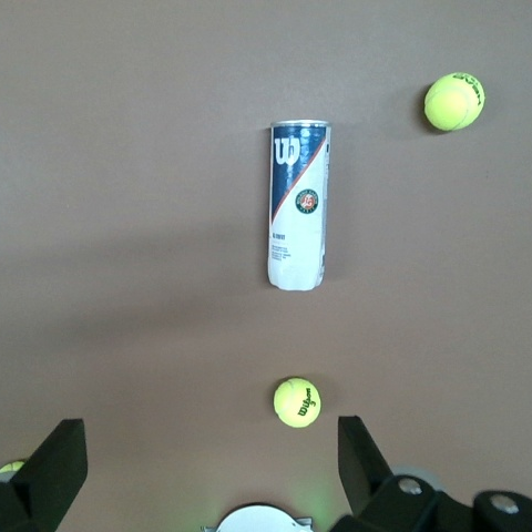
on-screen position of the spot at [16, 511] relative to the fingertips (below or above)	Below.
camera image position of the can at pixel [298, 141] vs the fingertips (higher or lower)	Higher.
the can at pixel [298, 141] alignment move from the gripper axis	Right 0.082 m; up 0.168 m.
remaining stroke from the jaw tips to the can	0.361 m.
